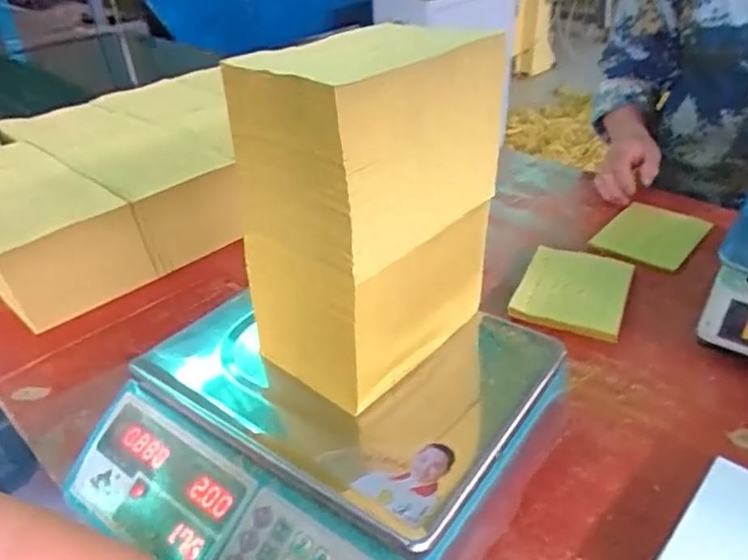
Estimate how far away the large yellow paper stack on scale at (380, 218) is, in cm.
45.9
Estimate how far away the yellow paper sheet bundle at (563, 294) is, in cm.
71.4
